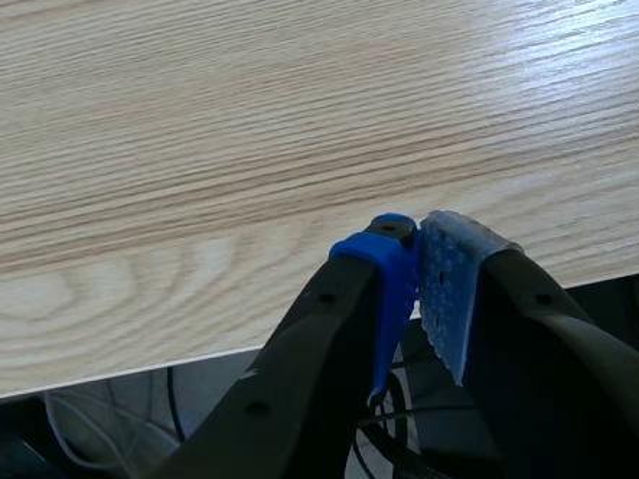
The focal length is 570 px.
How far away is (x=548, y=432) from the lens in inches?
3.20

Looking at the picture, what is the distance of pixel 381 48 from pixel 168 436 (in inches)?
33.38

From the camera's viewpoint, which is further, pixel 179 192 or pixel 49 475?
pixel 49 475

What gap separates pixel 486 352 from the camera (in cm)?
10.1

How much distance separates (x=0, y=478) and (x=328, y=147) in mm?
848

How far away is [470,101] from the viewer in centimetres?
16.5

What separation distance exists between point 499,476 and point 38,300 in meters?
0.296

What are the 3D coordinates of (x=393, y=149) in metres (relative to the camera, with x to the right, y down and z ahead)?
(0.022, -0.027, 0.167)

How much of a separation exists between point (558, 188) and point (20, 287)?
0.540 ft

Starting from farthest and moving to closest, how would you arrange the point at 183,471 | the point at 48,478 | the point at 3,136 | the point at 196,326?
the point at 48,478 > the point at 3,136 > the point at 196,326 > the point at 183,471

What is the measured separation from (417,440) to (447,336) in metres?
0.292

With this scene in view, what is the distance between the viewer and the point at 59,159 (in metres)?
0.186

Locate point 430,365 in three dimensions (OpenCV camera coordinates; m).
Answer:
(0.074, 0.084, 0.376)

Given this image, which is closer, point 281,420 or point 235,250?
point 281,420

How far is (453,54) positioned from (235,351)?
0.361 feet

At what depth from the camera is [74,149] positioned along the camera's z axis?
0.610ft

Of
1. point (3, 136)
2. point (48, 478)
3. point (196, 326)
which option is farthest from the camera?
point (48, 478)

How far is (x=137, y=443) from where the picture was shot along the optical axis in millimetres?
906

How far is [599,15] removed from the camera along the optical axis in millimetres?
162

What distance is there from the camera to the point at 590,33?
0.529 ft

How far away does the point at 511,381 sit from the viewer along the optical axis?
92 mm

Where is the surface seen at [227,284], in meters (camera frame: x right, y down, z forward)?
(-0.027, 0.013, 0.171)

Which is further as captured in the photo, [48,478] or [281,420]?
[48,478]
